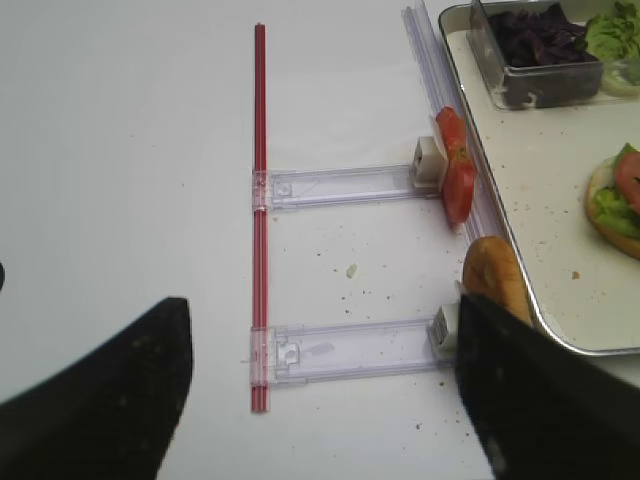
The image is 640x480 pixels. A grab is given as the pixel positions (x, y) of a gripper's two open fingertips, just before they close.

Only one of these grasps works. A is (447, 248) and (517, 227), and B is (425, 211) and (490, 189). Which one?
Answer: B

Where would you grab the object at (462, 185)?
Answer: [[405, 153], [478, 184]]

